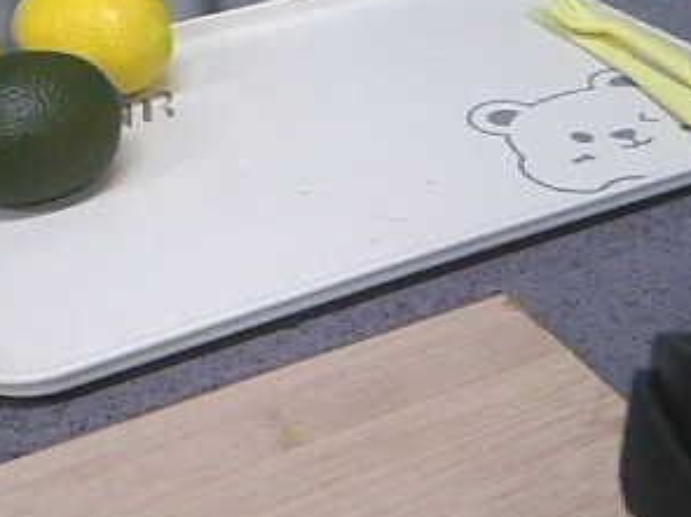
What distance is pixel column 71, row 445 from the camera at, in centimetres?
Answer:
Close to 34.9 cm.
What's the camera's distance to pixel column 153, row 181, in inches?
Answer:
Maybe 19.8 in.
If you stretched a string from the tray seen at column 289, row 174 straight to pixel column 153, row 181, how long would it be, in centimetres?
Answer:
Straight line: 6.1 cm.
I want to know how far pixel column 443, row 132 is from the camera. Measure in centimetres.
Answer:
I'd estimate 53.0 cm.
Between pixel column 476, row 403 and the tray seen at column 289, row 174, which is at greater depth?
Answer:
I'd go with the tray seen at column 289, row 174.
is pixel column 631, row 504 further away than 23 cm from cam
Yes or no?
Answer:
no
